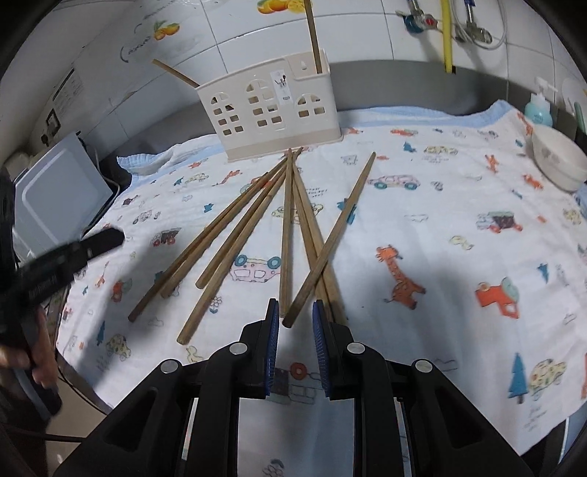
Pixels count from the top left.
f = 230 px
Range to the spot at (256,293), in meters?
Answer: 0.169 meters
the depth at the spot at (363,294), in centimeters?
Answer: 14.5 centimeters
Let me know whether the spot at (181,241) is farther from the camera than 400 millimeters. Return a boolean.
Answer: false
